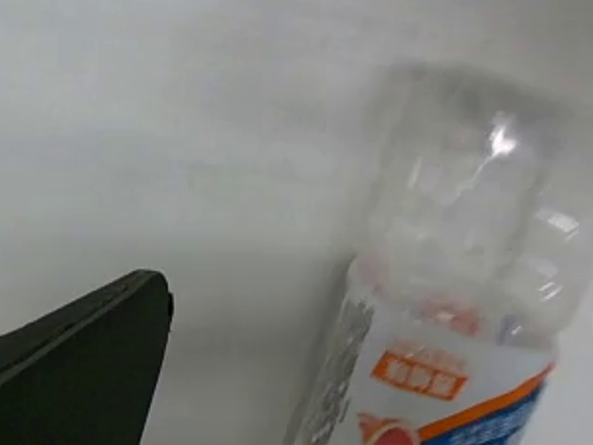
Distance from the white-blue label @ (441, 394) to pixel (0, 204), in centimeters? Approximately 15 centimetres.
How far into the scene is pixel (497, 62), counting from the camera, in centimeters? Approximately 26 centimetres.
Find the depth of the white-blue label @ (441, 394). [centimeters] Approximately 21 centimetres.
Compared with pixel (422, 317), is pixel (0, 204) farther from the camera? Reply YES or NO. YES.
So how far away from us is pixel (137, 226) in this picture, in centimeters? Approximately 26 centimetres.
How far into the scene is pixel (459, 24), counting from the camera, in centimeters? Approximately 25 centimetres.
